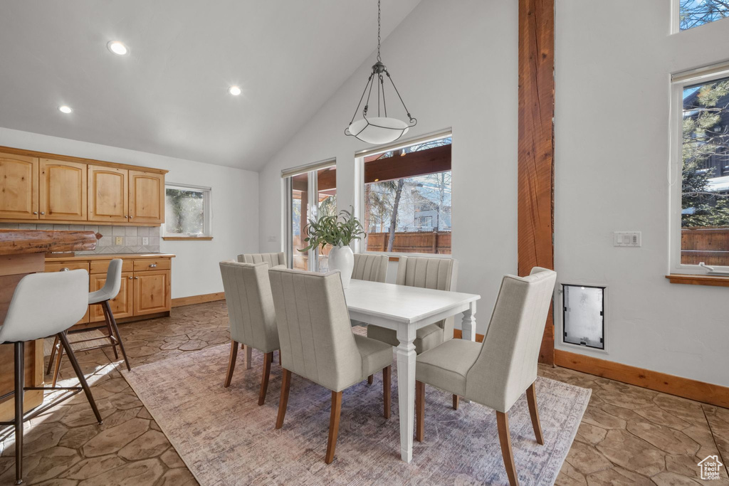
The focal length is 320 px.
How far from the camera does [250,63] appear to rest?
366 cm

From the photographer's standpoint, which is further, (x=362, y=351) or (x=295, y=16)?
(x=295, y=16)

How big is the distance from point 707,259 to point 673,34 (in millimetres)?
1547

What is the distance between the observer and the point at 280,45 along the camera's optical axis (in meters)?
3.57

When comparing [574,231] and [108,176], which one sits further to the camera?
[108,176]

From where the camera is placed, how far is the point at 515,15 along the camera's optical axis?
2893 mm

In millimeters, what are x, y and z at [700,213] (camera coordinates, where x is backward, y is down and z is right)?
(-2219, -204, 2293)

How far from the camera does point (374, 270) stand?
3.11 meters

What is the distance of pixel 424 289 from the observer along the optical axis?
2.36 metres

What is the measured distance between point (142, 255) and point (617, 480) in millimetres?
4838

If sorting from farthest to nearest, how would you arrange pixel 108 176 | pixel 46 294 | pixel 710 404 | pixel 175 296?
pixel 175 296 > pixel 108 176 > pixel 710 404 > pixel 46 294

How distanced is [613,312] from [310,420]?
2.36m

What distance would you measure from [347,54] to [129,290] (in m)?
3.95

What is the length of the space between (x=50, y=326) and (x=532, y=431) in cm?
253

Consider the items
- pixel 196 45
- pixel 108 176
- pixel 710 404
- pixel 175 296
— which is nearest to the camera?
pixel 710 404

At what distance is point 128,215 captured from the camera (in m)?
4.20

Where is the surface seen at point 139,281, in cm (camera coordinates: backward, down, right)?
(-408, 48, -283)

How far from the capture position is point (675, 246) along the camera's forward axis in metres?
2.27

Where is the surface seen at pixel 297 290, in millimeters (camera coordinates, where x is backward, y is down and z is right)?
(-1566, 230, -324)

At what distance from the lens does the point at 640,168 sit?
2.33 metres

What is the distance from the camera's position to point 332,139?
4539 millimetres

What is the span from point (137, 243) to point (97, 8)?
2.82 meters

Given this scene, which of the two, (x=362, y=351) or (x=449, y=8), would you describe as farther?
(x=449, y=8)
